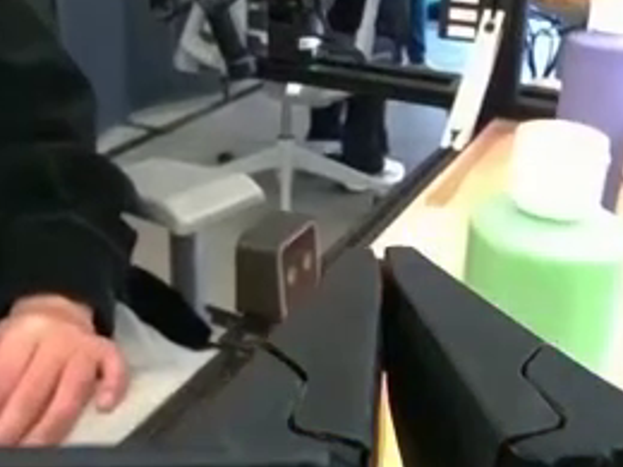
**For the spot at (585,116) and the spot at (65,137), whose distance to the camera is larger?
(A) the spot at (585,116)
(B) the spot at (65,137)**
(B)

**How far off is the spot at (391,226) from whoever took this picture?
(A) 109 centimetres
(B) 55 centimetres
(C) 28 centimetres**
(B)

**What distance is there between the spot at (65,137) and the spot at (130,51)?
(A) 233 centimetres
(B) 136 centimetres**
(A)

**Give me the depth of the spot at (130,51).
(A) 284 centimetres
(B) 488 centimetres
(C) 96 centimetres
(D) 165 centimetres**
(A)

